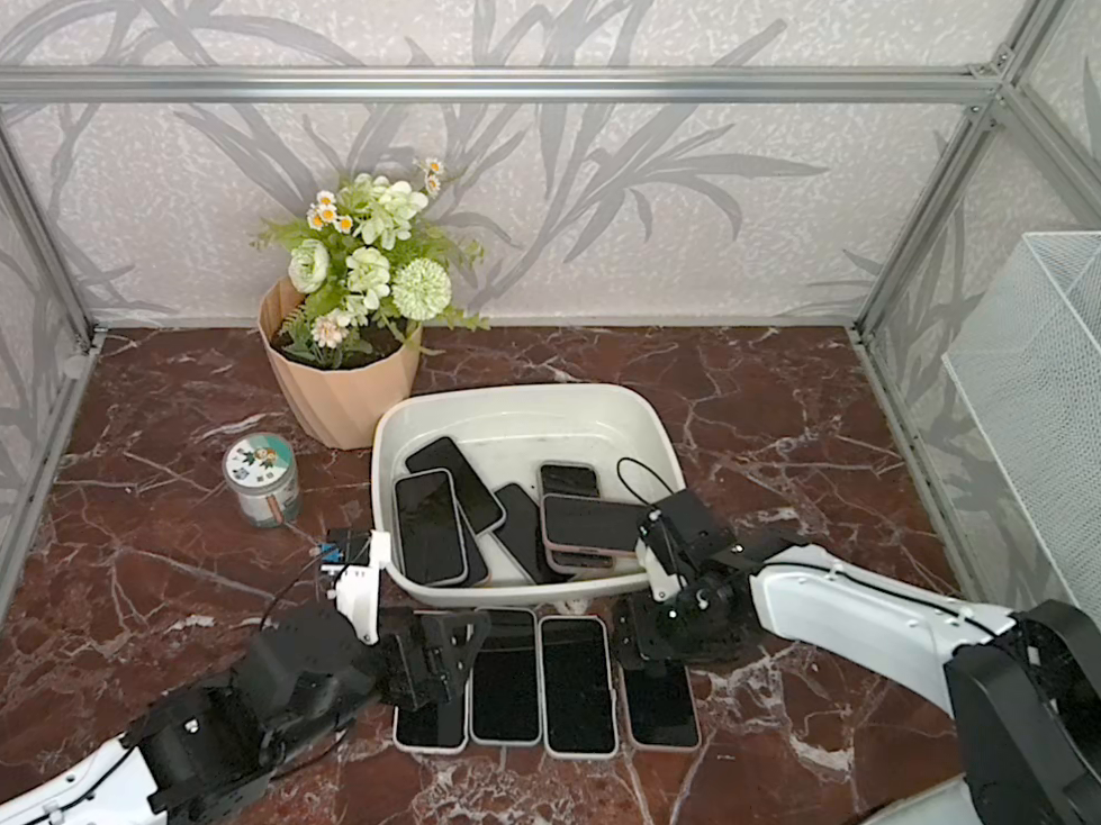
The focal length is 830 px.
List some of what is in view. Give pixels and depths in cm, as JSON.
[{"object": "round tin with cartoon lid", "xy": [260, 464], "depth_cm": 97.2}, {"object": "white and green artificial flowers", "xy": [369, 277], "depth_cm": 85.7}, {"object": "beige flower pot", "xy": [342, 408], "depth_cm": 98.6}, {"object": "large phone grey case", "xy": [438, 555], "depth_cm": 94.9}, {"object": "dark phone back of box", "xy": [442, 459], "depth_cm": 105.7}]
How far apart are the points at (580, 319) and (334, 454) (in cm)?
43.7
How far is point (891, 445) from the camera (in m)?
1.10
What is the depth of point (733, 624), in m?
0.68
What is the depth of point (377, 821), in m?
0.80
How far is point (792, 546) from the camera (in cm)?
65.6
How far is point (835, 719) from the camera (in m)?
0.87
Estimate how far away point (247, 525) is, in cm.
100.6
